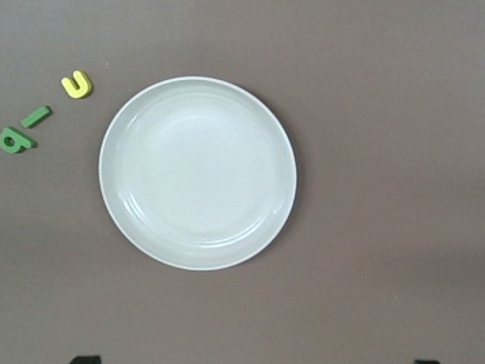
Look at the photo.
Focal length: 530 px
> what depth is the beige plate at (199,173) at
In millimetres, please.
553
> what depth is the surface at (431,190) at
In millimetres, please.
528
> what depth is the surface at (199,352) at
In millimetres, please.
608
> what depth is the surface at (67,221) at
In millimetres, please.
592
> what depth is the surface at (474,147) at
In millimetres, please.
513
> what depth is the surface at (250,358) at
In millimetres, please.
600
